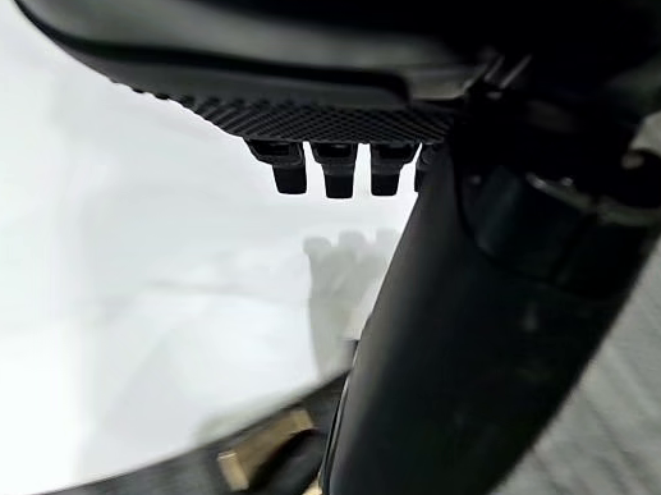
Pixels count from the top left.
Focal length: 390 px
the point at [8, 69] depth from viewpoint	294 millimetres
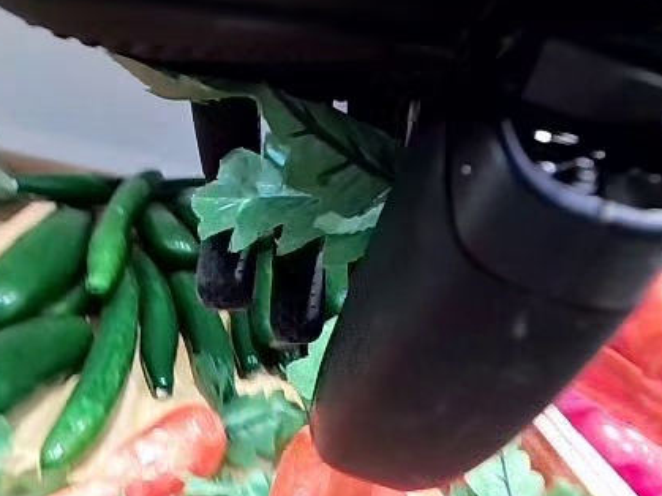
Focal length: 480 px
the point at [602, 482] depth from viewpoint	268 millimetres
